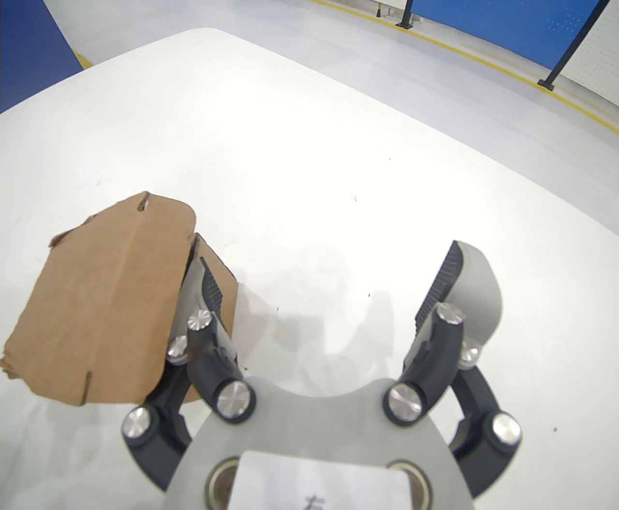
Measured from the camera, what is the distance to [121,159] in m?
0.260

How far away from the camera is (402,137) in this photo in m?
0.312

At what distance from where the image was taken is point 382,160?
287 mm

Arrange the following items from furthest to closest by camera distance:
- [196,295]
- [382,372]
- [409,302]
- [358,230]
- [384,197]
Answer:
[384,197] → [358,230] → [409,302] → [382,372] → [196,295]

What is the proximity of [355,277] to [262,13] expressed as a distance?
328.1 cm

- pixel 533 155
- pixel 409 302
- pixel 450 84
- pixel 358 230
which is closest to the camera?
pixel 409 302

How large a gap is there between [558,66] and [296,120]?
273.5cm

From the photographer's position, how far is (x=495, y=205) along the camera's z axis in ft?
0.860

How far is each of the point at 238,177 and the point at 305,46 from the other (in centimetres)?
234.4

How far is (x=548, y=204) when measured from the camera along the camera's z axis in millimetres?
270

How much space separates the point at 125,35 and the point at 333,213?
313.6cm

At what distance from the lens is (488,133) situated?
1.453m

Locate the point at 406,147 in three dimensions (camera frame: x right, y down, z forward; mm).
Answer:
(124, -124, 303)

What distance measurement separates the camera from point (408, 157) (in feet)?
0.960

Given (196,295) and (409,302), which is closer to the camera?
(196,295)

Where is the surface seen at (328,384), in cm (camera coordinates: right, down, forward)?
(1.1, 10.4, 16.5)

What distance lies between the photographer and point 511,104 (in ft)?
5.417

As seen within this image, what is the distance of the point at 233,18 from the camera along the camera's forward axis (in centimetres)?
222.9

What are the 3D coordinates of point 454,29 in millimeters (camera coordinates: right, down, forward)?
(1508, -2266, 2316)

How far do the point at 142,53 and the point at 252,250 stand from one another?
1.551 feet

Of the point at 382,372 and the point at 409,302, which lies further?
the point at 409,302

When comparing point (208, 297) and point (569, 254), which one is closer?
point (208, 297)

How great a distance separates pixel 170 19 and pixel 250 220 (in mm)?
3316
